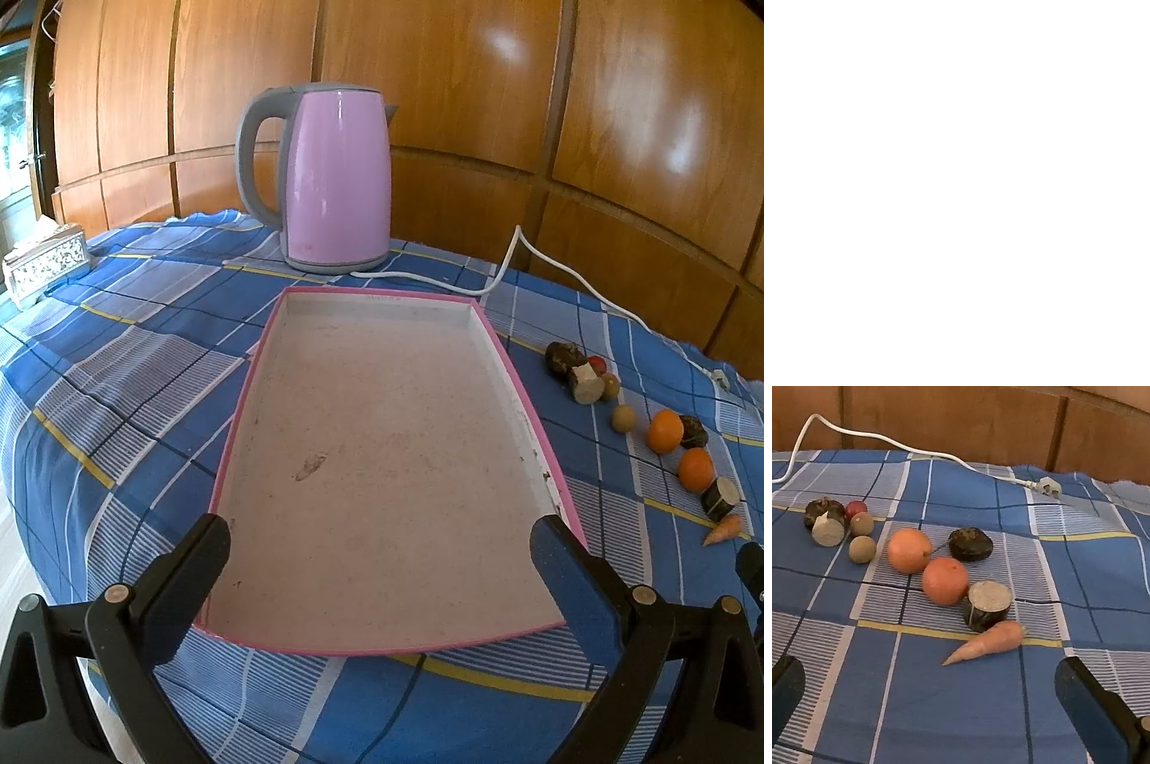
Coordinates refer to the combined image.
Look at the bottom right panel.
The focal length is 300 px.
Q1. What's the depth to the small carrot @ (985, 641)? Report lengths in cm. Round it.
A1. 20 centimeters

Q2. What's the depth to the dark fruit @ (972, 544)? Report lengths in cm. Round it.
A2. 29 centimeters

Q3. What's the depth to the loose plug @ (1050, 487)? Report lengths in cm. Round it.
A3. 40 centimeters

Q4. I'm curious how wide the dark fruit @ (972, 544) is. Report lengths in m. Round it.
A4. 0.04 meters

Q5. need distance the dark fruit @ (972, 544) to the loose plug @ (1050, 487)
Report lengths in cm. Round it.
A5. 20 centimeters

